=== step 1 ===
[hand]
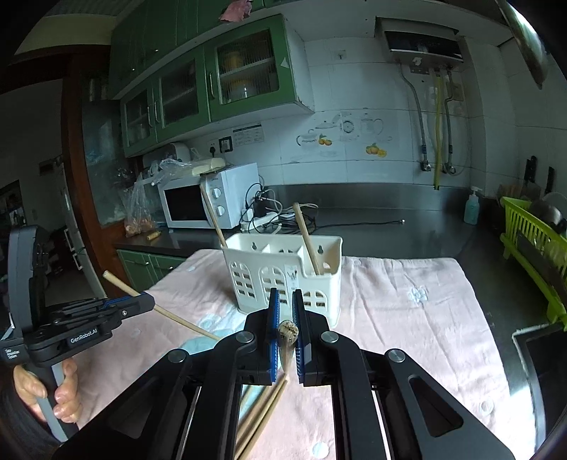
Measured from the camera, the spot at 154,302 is 0.195 meters away.
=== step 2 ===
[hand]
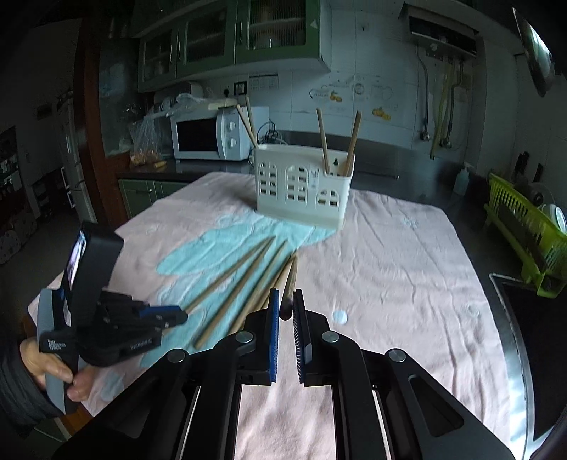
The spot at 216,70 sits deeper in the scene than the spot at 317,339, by 0.706 meters.
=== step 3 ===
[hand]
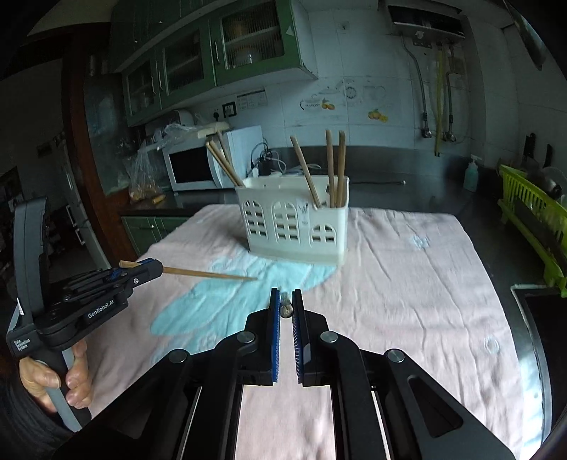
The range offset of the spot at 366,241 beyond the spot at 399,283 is 0.115 meters.
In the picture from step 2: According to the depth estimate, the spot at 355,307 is 0.264 meters from the camera.
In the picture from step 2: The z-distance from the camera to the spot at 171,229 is 0.414 meters.
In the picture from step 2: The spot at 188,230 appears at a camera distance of 0.410 meters.
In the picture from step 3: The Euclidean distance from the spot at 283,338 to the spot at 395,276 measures 0.211 meters.
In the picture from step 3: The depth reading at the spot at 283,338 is 0.265 meters.
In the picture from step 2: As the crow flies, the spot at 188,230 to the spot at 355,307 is 0.336 meters.
